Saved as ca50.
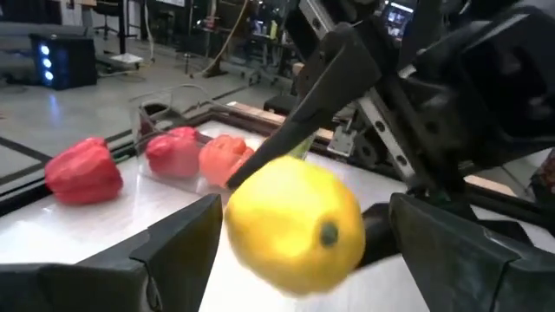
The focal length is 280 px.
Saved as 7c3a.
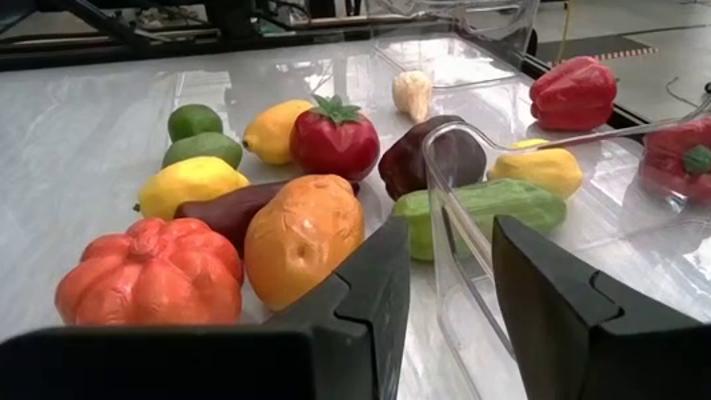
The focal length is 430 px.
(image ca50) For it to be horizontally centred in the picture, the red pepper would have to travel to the right.
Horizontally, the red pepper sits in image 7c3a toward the right.
